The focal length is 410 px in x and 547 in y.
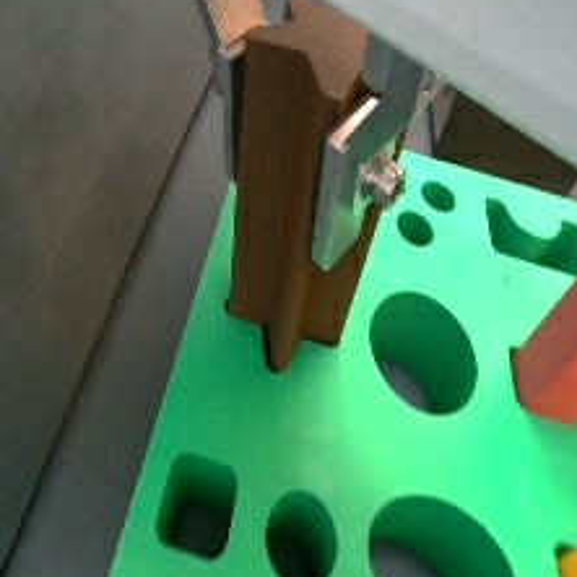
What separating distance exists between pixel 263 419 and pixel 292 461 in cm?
1.7

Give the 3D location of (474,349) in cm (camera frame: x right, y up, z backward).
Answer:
(9.1, -2.2, -20.5)

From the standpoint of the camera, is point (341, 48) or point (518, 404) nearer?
point (341, 48)

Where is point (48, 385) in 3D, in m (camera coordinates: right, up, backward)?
(-0.120, -0.037, -0.195)

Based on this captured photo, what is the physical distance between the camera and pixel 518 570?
15.8 centimetres

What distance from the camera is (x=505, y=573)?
16.1 cm

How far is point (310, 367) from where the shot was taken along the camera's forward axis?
0.19 meters

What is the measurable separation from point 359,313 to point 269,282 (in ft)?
0.18

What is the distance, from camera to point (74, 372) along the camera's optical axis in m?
0.21

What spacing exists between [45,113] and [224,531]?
0.20 meters

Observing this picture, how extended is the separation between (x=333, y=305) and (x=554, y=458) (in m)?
0.11

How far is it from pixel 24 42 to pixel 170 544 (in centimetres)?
21.5

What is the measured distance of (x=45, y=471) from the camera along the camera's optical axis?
19.2cm

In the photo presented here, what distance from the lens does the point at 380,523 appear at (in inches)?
7.09

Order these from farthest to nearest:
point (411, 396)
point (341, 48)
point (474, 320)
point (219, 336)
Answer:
point (411, 396)
point (474, 320)
point (219, 336)
point (341, 48)

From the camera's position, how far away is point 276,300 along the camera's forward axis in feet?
0.56

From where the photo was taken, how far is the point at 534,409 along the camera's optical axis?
19.1cm

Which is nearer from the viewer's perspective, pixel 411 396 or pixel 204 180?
pixel 411 396

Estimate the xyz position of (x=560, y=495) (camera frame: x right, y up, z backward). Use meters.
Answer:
(0.112, -0.064, -0.176)

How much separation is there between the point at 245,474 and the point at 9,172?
0.16 metres

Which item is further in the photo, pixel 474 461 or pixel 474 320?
pixel 474 320

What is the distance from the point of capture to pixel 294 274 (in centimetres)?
15.3

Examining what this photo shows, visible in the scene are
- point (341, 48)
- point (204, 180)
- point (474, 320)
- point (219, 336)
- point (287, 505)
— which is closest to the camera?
point (341, 48)
